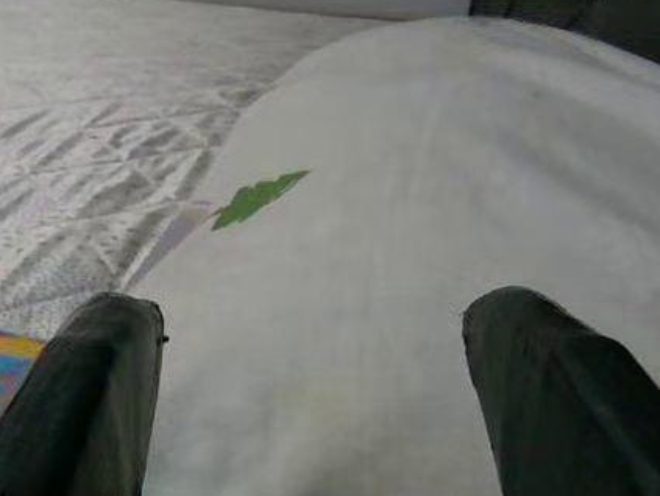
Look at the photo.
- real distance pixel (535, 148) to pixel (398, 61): 13.9 cm.
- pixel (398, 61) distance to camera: 36.5 cm.
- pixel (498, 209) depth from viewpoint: 21.7 cm.
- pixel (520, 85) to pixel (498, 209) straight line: 11.4 cm.
